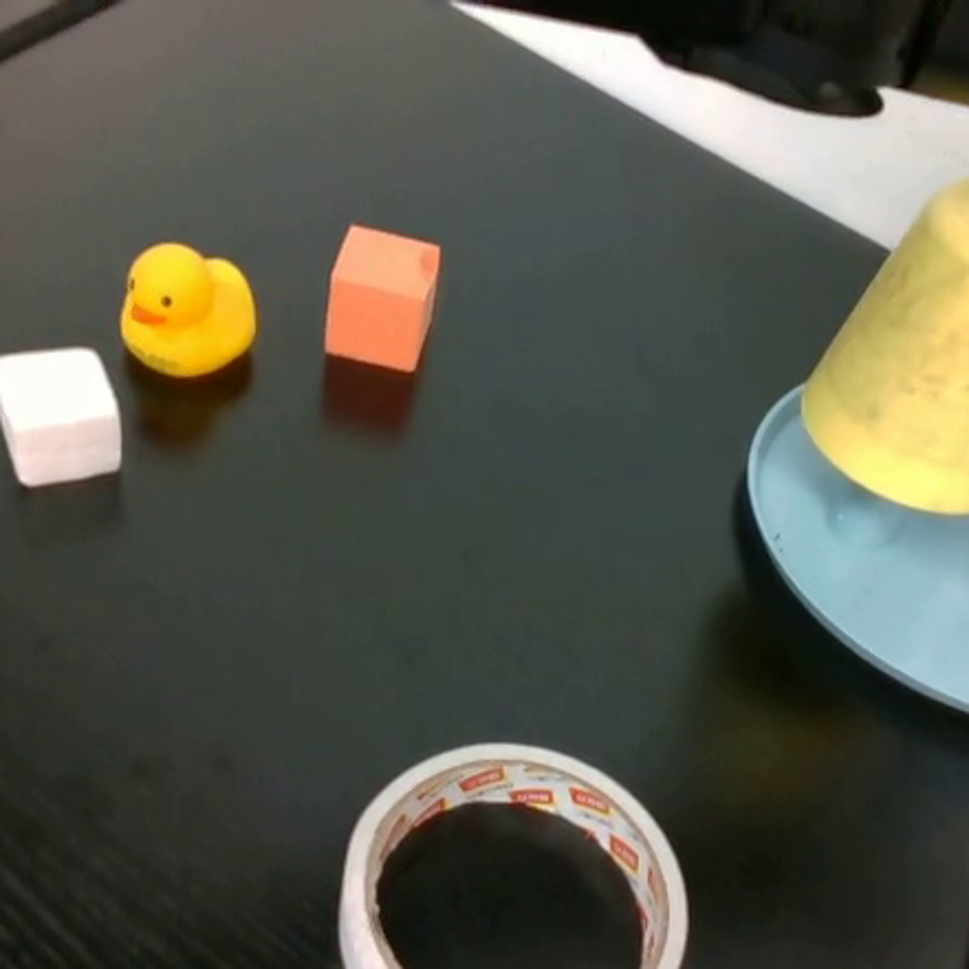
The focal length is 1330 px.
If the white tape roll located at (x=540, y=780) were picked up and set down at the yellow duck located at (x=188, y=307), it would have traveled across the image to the left.
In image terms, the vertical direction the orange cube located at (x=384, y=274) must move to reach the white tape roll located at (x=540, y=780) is down.
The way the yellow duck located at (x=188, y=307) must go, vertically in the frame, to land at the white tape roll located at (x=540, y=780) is down.
